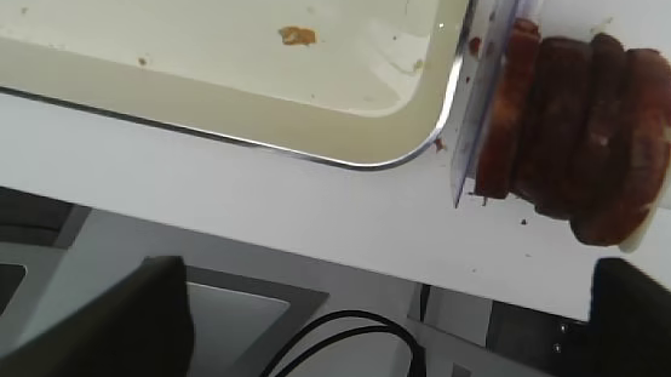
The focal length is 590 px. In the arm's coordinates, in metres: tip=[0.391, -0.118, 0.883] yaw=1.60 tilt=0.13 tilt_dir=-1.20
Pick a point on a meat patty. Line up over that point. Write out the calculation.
Meat patty: pixel (499, 149)
Where the gripper would land: (421, 124)
Offset right in the picture ≈ 0.023 m
Offset up in the picture ≈ 0.012 m (measured parallel to the ground, though from here the point appears below the landing spot)
Picture right, in the arm's axes = (cos(yaw), sin(yaw)) = (cos(1.60), sin(1.60)) = (-0.029, 1.000)
Picture up, in the arm's axes = (-sin(yaw), cos(yaw)) = (-1.000, -0.029)
Move = offset right × picture right + offset up × picture up = 0.023 × (-0.029, 1.000) + 0.012 × (-1.000, -0.029) = (-0.013, 0.023) m
Goal = tip + move = (0.391, -0.118) + (-0.013, 0.023) = (0.378, -0.095) m
Distance to move = √((-0.013)² + 0.023²) = 0.026 m
Lined up before moving (within 0.02 m)? 0.026 ≥ 0.02, so no
